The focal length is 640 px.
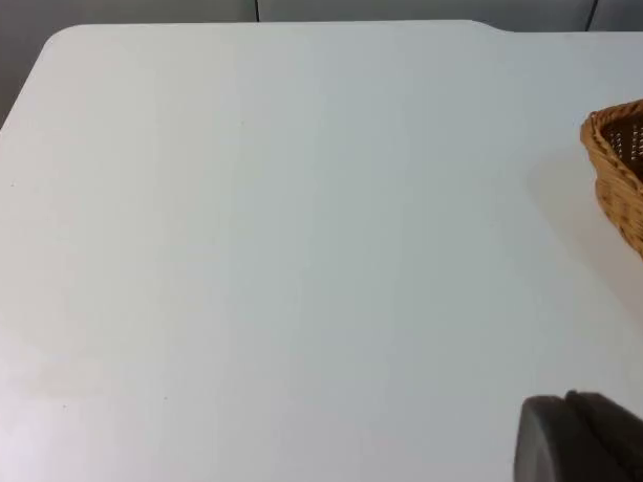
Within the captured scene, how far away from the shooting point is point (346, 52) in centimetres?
70.5

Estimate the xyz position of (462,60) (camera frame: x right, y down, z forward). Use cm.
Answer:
(15.0, -19.3, 69.5)

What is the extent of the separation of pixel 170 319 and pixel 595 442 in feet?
1.333

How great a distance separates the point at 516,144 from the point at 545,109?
6.5 centimetres

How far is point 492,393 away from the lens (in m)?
0.429

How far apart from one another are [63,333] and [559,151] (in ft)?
1.469

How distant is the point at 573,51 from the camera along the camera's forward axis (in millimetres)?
704

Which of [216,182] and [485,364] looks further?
[216,182]

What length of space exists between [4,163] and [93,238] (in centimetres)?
13.6

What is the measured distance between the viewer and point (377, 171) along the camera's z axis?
22.75 inches

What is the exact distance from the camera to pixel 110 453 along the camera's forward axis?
405mm

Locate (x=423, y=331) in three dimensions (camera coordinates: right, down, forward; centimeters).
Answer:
(7.3, 6.6, 46.2)

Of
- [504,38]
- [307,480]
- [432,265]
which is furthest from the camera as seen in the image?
[504,38]

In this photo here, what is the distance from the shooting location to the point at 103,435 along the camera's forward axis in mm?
413

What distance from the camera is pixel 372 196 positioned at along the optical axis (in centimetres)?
55.6

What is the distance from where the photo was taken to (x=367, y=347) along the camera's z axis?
0.454 metres

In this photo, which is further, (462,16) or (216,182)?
(462,16)

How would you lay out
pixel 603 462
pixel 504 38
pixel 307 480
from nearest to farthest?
1. pixel 603 462
2. pixel 307 480
3. pixel 504 38

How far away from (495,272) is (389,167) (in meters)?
0.144

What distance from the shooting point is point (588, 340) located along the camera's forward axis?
45.7cm

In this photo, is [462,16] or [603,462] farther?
[462,16]

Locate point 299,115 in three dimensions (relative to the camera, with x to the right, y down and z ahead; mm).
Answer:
(-21, -122, 632)

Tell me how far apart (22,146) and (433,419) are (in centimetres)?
44.7
